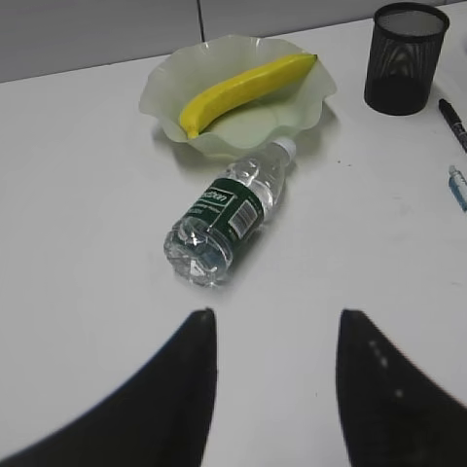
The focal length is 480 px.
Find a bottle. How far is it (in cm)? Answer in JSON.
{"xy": [202, 242], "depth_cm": 37.9}
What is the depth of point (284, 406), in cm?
34.5
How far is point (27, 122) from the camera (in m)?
0.583
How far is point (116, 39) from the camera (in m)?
0.650
